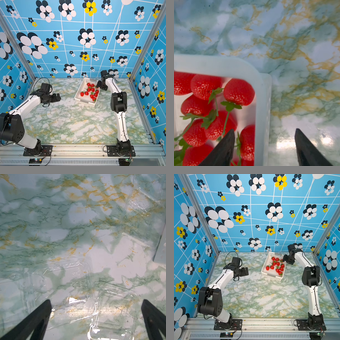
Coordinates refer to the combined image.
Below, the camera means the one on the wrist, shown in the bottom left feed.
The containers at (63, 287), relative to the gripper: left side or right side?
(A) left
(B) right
(A)
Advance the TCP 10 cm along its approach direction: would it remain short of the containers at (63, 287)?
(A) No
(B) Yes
(A)
